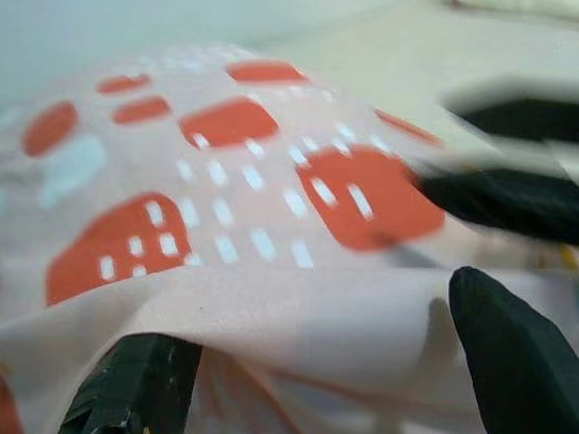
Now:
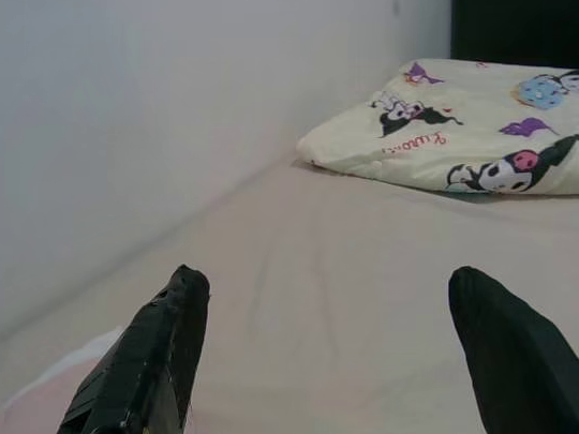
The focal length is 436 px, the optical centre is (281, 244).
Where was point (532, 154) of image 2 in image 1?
out of view
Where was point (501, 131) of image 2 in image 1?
out of view
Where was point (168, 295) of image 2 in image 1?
on the gripper
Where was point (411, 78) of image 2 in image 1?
out of view
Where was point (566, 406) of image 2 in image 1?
on the gripper
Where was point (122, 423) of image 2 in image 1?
on the gripper
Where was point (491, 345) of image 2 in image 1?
on the gripper
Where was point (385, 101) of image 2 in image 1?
out of view
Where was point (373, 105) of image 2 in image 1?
out of view
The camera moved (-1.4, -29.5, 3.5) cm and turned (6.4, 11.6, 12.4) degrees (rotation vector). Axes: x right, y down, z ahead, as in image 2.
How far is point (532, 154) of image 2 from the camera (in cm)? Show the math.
Same point in image 1: out of view, so can't triangulate
Depth ≈ 81.8 cm
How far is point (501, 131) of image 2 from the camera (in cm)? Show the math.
Same point in image 1: out of view, so can't triangulate
Depth ≈ 98.2 cm
